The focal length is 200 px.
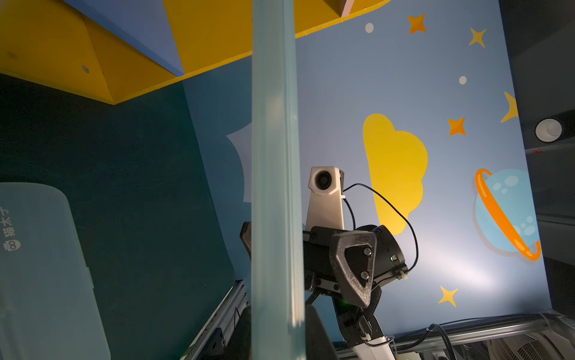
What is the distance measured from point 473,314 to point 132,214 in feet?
3.18

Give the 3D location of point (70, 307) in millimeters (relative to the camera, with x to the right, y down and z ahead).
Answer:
(-245, 119, 230)

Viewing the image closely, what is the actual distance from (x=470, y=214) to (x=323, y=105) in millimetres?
552

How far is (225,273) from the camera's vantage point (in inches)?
24.95

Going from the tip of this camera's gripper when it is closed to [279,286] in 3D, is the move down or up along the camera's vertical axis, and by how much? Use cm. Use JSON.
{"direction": "up", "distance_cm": 2.1}

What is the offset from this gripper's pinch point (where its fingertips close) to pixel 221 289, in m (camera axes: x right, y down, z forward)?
(-0.180, 0.204, 0.489)

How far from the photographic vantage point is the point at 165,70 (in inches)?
12.58

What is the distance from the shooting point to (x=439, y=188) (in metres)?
0.62

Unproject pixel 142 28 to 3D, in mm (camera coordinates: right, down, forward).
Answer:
(-168, -188, 241)

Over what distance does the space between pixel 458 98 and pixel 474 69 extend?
83 millimetres

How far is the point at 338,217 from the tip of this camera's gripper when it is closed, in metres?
0.17

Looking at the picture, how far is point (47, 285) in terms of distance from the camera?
0.705 feet

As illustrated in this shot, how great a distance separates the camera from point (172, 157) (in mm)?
481

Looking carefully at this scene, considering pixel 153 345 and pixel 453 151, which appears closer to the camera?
pixel 153 345

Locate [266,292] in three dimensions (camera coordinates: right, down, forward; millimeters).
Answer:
(-6, 31, 69)

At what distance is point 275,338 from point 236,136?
667mm

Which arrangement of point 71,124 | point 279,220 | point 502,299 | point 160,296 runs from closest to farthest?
point 279,220 → point 71,124 → point 160,296 → point 502,299

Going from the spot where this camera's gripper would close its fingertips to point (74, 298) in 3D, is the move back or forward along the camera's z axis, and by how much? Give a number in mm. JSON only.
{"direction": "forward", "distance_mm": 141}

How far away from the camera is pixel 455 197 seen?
619 millimetres

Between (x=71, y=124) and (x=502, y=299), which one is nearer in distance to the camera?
(x=71, y=124)

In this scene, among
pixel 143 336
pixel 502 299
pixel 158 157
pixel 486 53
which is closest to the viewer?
pixel 143 336

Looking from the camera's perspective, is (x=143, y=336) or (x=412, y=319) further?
(x=412, y=319)

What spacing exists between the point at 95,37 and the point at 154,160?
0.20m

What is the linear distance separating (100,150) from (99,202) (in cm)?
7.7

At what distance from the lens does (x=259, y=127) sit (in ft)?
0.26

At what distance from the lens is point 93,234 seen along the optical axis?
27.3 centimetres

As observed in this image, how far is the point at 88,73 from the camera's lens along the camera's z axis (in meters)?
0.30
